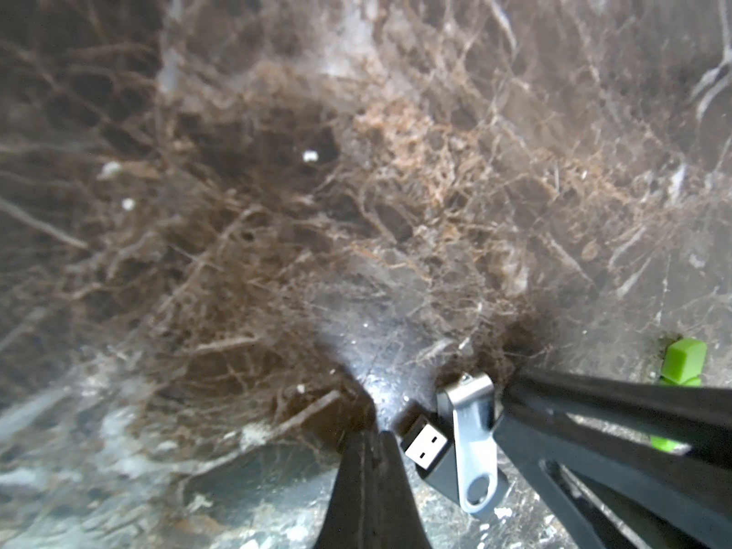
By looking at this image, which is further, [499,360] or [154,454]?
[499,360]

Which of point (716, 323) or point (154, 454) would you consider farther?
point (716, 323)

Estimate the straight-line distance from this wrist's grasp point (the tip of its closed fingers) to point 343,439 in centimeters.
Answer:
0.8

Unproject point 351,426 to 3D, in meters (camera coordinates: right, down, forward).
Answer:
(-0.005, 0.044, 0.095)

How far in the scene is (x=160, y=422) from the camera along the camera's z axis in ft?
0.246

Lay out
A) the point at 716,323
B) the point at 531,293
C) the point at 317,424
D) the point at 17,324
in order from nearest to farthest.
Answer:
the point at 17,324 → the point at 317,424 → the point at 531,293 → the point at 716,323

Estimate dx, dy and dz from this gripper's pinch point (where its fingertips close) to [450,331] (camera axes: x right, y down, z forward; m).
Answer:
(0.027, -0.033, 0.006)

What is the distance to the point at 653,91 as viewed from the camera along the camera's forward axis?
11.1 cm

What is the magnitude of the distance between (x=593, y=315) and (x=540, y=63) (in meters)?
0.094

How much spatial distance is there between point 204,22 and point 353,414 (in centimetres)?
9.8

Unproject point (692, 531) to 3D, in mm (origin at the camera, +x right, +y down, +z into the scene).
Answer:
(74, 54, 68)

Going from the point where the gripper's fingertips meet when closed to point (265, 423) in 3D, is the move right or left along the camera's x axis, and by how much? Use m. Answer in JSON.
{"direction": "left", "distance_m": 0.029}

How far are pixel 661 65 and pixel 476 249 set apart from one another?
96 millimetres

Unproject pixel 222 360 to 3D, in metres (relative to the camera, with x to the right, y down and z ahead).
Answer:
(-0.036, 0.020, 0.077)

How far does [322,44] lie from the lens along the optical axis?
69mm

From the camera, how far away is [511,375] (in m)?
0.117

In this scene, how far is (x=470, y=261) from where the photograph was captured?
9.8 cm

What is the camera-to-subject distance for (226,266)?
72 millimetres

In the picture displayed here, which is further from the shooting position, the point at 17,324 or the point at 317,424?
the point at 317,424

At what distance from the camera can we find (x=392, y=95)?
77mm

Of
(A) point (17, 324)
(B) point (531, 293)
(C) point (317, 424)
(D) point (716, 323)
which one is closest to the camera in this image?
(A) point (17, 324)

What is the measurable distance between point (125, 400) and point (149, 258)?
32mm

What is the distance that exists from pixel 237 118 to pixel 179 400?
2.51 inches

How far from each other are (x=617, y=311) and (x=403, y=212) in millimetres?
114

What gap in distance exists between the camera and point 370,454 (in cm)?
8.2

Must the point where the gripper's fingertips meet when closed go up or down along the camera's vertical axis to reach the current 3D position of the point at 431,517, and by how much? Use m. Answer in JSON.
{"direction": "down", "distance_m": 0.038}

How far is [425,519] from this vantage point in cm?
11.7
